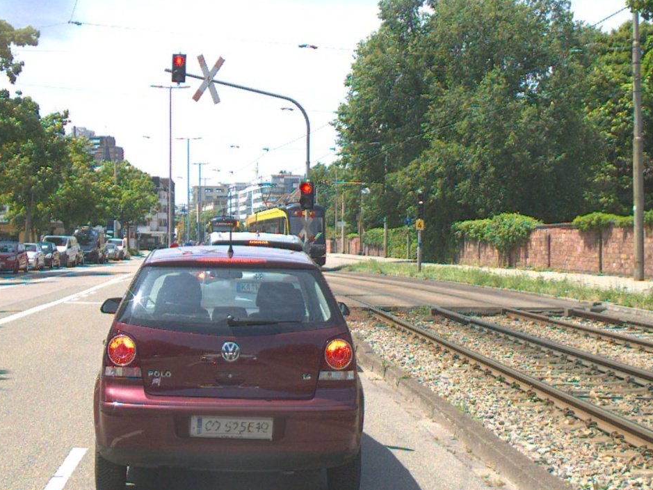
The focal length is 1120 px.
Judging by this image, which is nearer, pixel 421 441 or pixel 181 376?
pixel 181 376

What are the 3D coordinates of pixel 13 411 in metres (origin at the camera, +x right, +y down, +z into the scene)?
(-2.81, 1.42, 9.90)

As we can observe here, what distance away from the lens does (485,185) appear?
6898 cm

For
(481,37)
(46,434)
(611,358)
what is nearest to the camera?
(46,434)

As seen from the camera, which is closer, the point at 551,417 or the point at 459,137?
the point at 551,417

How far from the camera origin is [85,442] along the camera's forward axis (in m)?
8.47

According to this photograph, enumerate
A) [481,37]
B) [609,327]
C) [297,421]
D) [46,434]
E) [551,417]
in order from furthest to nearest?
1. [481,37]
2. [609,327]
3. [551,417]
4. [46,434]
5. [297,421]

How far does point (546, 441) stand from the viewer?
917 cm

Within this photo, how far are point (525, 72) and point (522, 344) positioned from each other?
2287 inches

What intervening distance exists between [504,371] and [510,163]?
189 ft

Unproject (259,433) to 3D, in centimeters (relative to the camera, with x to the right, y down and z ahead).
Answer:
(-38, 101, 632)

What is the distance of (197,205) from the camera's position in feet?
227

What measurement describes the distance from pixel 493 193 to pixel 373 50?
11.5 meters

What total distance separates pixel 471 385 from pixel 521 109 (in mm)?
58806

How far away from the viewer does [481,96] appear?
227 feet

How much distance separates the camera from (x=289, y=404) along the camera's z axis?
628 cm

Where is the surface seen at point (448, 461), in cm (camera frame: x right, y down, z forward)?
(88, 150, 829)

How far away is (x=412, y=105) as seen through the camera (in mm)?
77003

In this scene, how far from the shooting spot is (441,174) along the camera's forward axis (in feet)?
231

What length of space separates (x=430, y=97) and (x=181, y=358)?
6737 centimetres

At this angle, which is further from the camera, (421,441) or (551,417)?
(551,417)

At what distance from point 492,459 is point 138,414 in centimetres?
314

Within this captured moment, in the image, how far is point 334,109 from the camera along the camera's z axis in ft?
253
